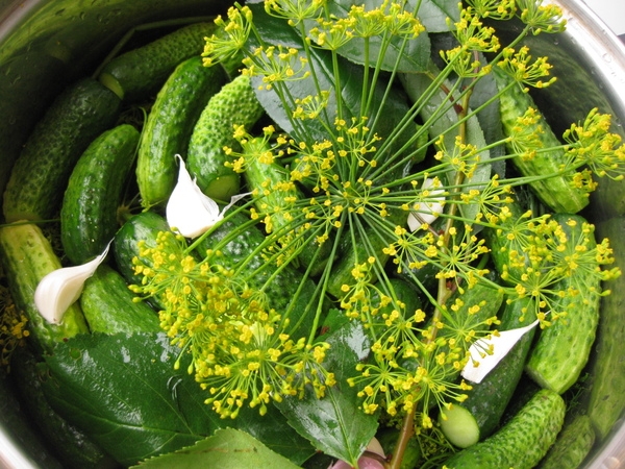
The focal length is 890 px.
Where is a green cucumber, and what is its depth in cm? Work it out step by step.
Position in the image: (571, 328)
Edges: (556, 391), (585, 222)
Apparent span = sqrt((585 - 556)**2 + (391 - 222)**2) = 171 px
Physical span ~ 8.5 cm
Distance = focal length * physical span / apparent span = 890 * 8.5 / 171 = 44.2 cm
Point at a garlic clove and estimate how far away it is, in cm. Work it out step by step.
Position in the image: (64, 288)
Edges: (40, 312), (109, 243)
Apparent span = sqrt((109 - 40)**2 + (312 - 243)**2) = 98 px
Physical span ~ 4.9 cm
Distance = focal length * physical span / apparent span = 890 * 4.9 / 98 = 44.5 cm
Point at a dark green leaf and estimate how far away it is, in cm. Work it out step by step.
Position in the image: (451, 130)
Edges: (420, 74), (478, 212)
Apparent span = sqrt((478 - 420)**2 + (212 - 74)**2) = 150 px
Physical span ~ 7.5 cm
Distance = focal length * physical span / apparent span = 890 * 7.5 / 150 = 44.5 cm
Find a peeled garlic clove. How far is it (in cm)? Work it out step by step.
Position in the image: (193, 206)
Edges: (176, 155), (208, 228)
Apparent span = sqrt((208 - 176)**2 + (228 - 155)**2) = 80 px
Physical span ~ 4.0 cm
Distance = focal length * physical span / apparent span = 890 * 4.0 / 80 = 44.5 cm
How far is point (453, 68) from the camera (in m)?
0.396
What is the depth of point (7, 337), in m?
0.454
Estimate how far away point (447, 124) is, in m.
0.449
